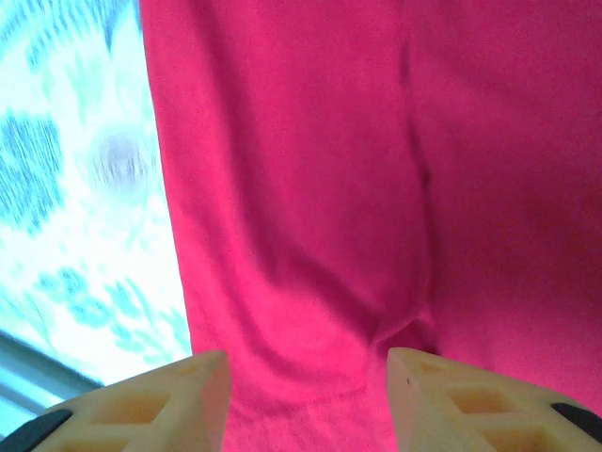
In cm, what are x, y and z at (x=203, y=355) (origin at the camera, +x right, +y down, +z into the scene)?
(-2.3, 3.0, 8.6)

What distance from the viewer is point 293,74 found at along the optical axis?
15.9 cm

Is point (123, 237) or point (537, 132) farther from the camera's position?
point (123, 237)

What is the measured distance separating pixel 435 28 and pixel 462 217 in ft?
0.255

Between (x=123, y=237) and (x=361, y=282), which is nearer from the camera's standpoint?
(x=361, y=282)

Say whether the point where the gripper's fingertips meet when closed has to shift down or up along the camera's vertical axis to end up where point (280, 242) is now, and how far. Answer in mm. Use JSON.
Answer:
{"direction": "up", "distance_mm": 28}

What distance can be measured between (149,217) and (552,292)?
0.604 ft

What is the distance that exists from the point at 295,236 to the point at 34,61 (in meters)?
0.161

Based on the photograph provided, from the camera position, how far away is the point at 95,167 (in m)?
0.184

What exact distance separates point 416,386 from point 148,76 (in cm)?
17.5

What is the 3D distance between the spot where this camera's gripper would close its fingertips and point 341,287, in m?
0.071

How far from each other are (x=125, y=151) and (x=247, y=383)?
0.421 feet

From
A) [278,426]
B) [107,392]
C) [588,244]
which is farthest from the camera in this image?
[278,426]

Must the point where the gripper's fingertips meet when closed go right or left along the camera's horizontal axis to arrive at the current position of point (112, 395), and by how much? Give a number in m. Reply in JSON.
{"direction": "left", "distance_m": 0.037}

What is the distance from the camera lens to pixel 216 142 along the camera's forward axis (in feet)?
0.552

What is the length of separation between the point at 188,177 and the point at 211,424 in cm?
12.1

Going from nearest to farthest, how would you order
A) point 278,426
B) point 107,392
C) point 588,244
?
point 107,392
point 588,244
point 278,426

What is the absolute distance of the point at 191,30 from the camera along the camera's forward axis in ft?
0.544

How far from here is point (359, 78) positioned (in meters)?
0.155

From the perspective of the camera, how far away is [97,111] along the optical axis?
18.1 cm

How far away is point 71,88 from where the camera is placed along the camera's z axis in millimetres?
182

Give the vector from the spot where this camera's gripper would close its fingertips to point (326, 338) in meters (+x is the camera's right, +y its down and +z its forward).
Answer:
(0.009, 0.016, 0.073)

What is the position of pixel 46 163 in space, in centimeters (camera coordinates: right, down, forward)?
(-13.4, -3.2, 18.9)

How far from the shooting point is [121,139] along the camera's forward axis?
180mm

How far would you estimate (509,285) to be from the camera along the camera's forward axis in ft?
0.500

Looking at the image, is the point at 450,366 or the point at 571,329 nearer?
the point at 450,366

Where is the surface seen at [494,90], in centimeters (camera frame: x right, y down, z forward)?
(7.7, -5.4, 14.7)
